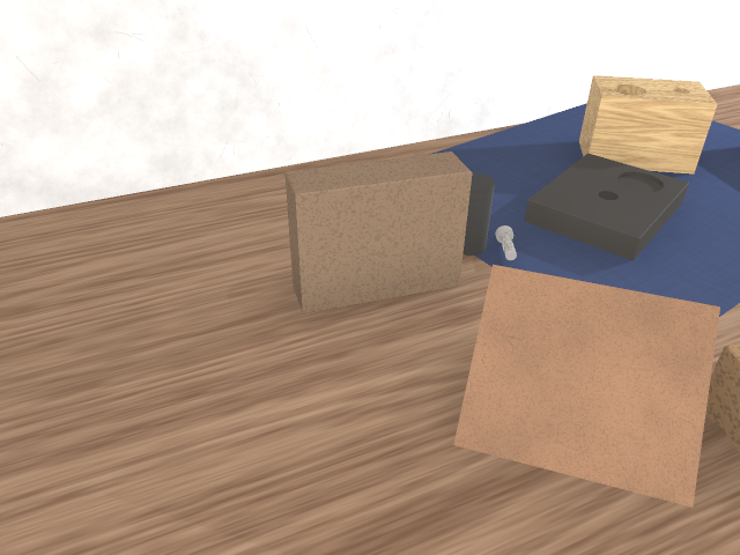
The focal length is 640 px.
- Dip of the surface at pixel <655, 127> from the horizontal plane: 90 deg
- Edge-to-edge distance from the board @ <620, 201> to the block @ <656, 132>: 1.5 cm
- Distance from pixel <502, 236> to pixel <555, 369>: 16.2 cm
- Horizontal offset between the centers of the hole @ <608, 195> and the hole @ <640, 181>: 4.0 cm
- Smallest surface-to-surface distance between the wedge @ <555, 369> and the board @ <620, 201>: 13.0 cm
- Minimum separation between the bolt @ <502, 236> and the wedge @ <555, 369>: 9.7 cm
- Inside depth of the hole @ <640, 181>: 0.4 cm
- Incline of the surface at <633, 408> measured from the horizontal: 41 deg
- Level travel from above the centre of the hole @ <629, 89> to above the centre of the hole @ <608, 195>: 11.6 cm
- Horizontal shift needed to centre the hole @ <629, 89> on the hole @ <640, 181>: 8.5 cm
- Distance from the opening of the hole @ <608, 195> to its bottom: 0.4 cm
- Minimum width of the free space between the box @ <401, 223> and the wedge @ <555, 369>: 6.3 cm
